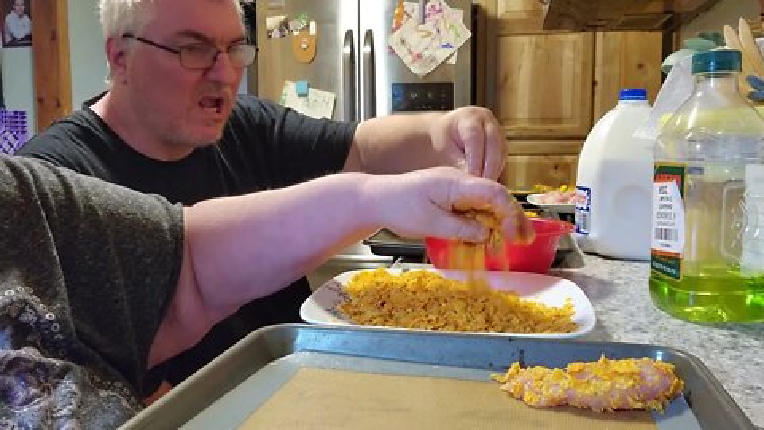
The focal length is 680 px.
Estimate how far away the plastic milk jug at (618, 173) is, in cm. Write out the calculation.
Opposite edges: (623, 89), (619, 259)
Physical size ≈ 26.5 cm
Size in pixels = √((623 − 619)² + (259 − 89)²) = 170 px
Depth = focal length × physical size ÷ size in pixels = 680 × 26.5 ÷ 170 = 106.0 cm
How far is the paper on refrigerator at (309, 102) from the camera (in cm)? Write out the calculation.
Opposite edges: (282, 89), (334, 109)
Physical size ≈ 22.3 cm
Size in pixels = √((334 − 282)² + (109 − 89)²) = 56 px
Depth = focal length × physical size ÷ size in pixels = 680 × 22.3 ÷ 56 = 270.8 cm
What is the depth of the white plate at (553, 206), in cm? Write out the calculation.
Opposite edges: (526, 197), (574, 211)
Physical size ≈ 10.2 cm
Size in pixels = √((574 − 526)² + (211 − 197)²) = 50 px
Depth = focal length × physical size ÷ size in pixels = 680 × 10.2 ÷ 50 = 138.7 cm
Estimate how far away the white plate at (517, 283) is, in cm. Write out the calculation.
Opposite edges: (311, 294), (594, 309)
Physical size ≈ 35.5 cm
Size in pixels = √((594 − 311)² + (309 − 294)²) = 283 px
Depth = focal length × physical size ÷ size in pixels = 680 × 35.5 ÷ 283 = 85.3 cm
